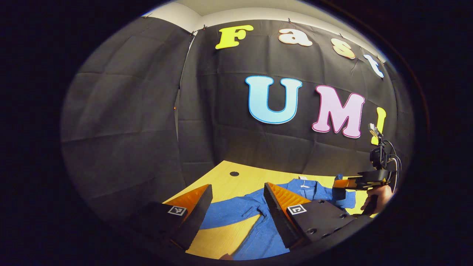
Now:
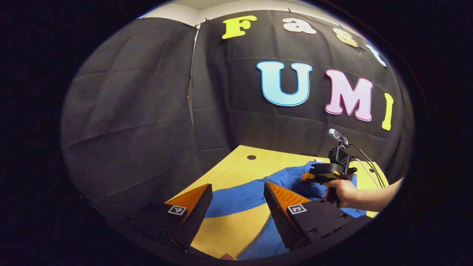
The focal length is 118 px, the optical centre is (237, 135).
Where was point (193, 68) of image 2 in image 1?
[183, 78]
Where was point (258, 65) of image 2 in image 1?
[247, 79]
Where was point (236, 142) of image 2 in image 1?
[220, 157]
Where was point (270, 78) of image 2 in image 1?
[258, 94]
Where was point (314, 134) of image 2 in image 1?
[299, 152]
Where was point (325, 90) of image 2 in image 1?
[313, 107]
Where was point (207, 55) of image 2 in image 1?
[198, 66]
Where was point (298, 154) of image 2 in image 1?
[281, 172]
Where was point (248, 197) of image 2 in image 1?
[227, 213]
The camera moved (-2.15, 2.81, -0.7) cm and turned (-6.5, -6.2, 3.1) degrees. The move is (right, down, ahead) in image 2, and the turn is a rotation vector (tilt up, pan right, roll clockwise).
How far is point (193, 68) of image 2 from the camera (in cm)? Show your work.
Match in image 1: (183, 78)
Lens distortion: too large to triangulate
Depth ≈ 67.8 cm
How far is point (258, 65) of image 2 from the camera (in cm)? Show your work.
Match in image 1: (247, 79)
Lens distortion: too large to triangulate
Depth ≈ 56.8 cm
